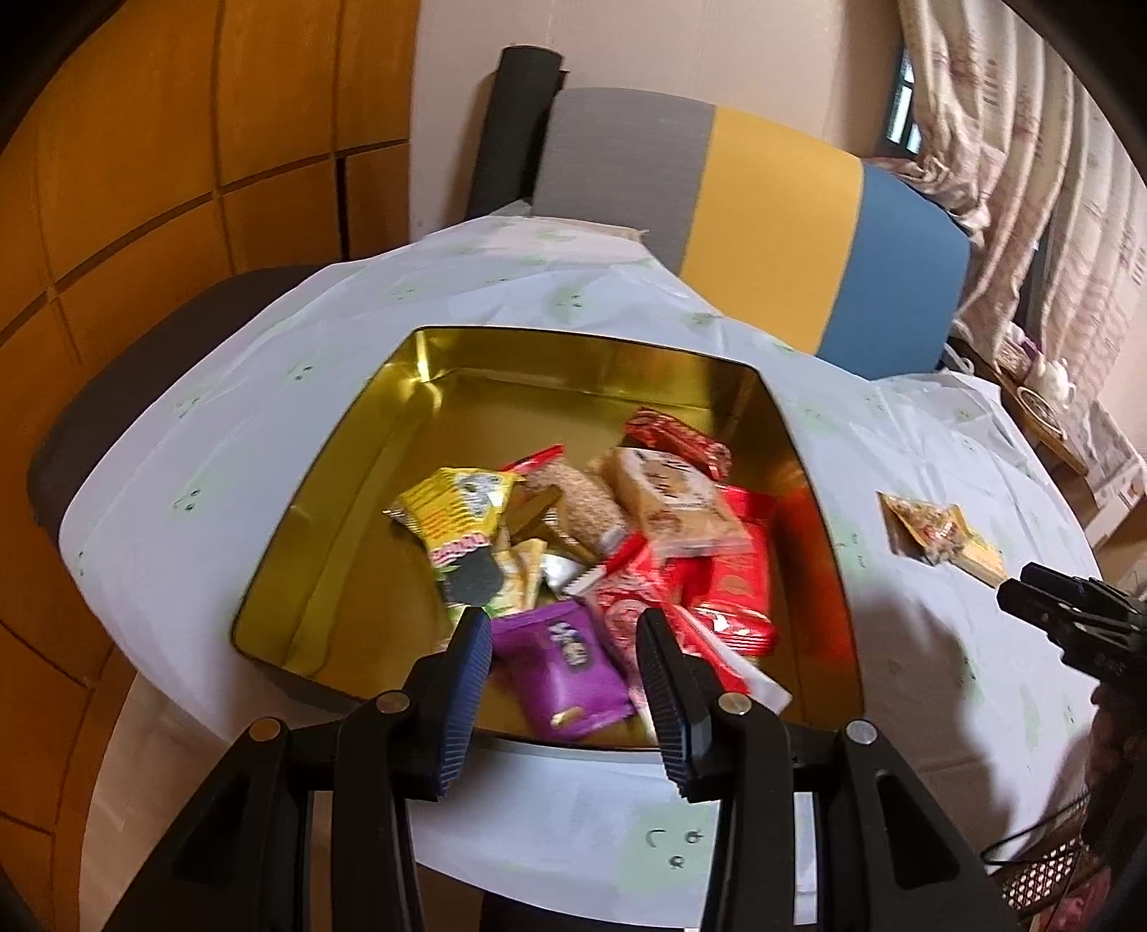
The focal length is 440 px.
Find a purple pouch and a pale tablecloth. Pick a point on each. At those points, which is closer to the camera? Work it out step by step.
Purple pouch: pixel (567, 667), depth ≈ 17.2 cm
Pale tablecloth: pixel (213, 430), depth ≈ 28.9 cm
Compare the depths: 17.2 < 28.9
Answer: purple pouch
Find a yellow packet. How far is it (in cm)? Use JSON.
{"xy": [457, 509], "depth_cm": 21.8}
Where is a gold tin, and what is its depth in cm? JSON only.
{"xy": [335, 545], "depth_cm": 23.4}
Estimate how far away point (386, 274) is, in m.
0.507
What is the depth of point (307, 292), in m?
0.468
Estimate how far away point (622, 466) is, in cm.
23.8
